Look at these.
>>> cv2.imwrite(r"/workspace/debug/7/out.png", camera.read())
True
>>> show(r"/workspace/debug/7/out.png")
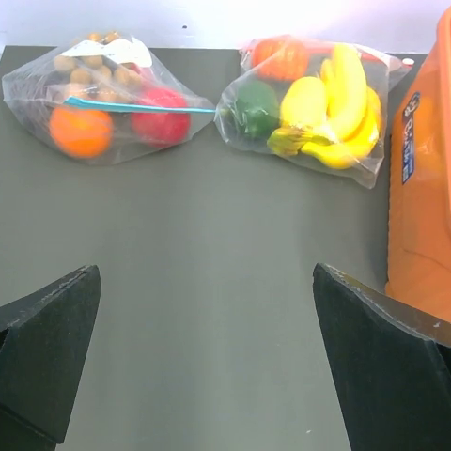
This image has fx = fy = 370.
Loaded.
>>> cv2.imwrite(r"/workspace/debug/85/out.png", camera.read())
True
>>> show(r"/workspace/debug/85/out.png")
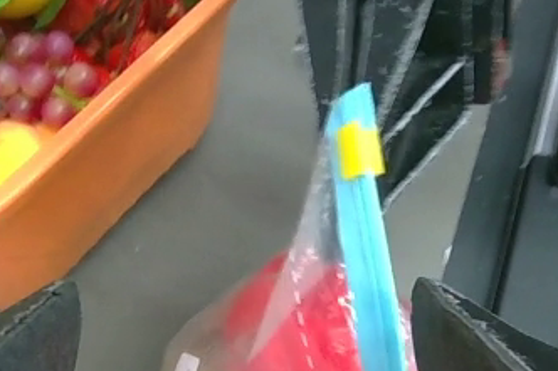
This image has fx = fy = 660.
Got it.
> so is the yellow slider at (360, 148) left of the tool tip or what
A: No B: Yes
A
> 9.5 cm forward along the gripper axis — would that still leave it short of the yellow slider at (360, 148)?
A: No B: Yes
A
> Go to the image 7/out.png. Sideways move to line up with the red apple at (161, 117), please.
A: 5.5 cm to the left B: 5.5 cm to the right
A
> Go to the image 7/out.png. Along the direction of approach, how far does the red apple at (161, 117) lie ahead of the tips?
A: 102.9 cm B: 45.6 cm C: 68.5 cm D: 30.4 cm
D
